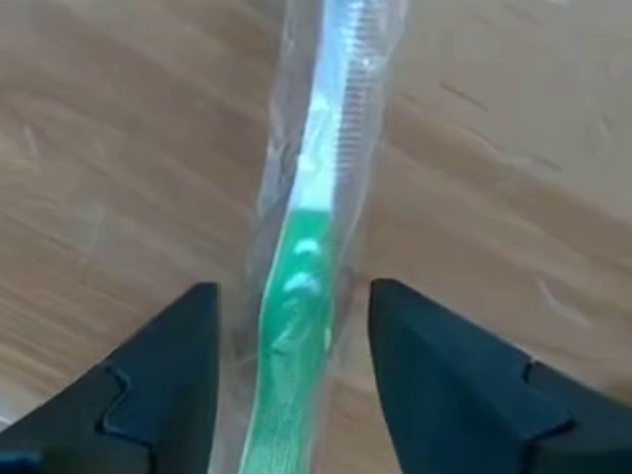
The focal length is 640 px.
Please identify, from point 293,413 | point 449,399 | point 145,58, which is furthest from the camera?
point 293,413

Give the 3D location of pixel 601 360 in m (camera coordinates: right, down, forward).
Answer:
(0.055, 0.024, 0.133)

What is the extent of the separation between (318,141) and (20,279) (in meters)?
0.061

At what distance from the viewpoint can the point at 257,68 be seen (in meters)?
0.104

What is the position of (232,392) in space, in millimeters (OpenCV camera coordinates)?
(-17, 31, 128)

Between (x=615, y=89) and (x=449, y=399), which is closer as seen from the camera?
(x=449, y=399)

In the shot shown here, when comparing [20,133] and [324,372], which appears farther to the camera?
[324,372]

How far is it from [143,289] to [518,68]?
0.249ft

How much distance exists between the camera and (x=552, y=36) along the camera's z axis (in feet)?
0.350

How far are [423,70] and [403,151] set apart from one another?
0.046ft

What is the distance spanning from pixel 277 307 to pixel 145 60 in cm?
5.0

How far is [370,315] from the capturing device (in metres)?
0.108

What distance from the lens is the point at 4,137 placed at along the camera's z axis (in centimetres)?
10.4

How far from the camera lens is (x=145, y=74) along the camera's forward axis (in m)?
0.102

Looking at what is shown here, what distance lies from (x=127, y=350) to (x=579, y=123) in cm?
8.4

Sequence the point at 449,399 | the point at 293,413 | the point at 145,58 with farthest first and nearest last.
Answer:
the point at 293,413 → the point at 145,58 → the point at 449,399

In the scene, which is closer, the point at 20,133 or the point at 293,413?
the point at 20,133

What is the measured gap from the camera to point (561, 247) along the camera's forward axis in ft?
0.400

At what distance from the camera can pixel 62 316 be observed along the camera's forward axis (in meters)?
0.118

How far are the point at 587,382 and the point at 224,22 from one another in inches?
3.87

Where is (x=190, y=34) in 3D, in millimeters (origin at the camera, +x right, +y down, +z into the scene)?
(-20, -33, 101)

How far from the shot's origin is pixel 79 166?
107 millimetres

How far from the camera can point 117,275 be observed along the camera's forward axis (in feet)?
0.380
